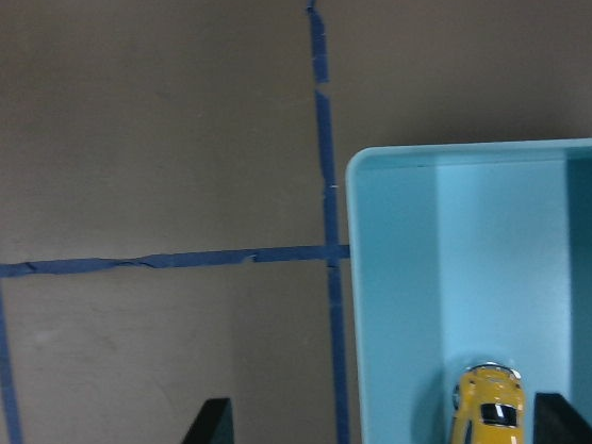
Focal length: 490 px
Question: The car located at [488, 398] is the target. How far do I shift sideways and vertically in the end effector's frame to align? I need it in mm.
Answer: 88 millimetres to the right; 77 millimetres down

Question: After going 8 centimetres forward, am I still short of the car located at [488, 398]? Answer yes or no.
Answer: yes

